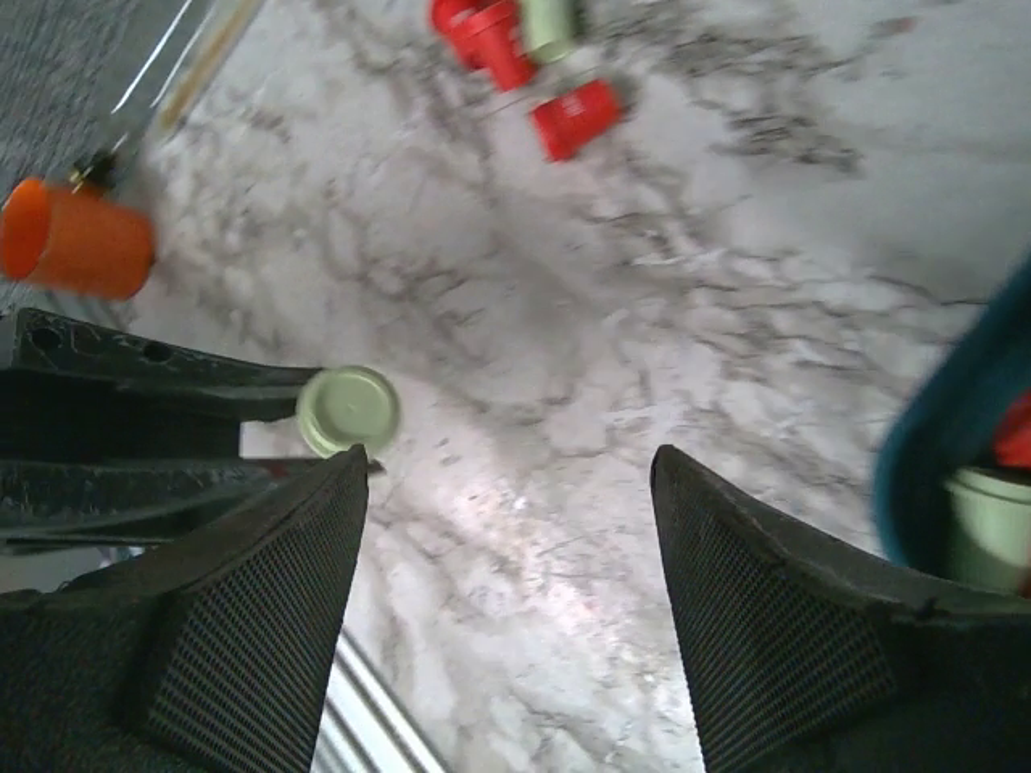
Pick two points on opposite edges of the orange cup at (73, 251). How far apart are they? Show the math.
Physical span ≈ 8.4 cm
Edge pixels: (66, 289), (86, 189)
Span in the image = √((86 − 66)² + (289 − 189)²) = 102 px
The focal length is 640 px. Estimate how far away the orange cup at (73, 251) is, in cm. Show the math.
Distance from the camera = focal length × physical span / span in the image = 640 × 8.4 / 102 = 52.7 cm
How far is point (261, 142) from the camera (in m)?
0.49
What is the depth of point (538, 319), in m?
0.36
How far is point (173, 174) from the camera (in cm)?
54.9
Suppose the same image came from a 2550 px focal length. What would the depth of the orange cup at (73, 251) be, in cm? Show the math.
Distance from the camera = focal length × physical span / span in the image = 2550 × 8.4 / 102 = 210.0 cm
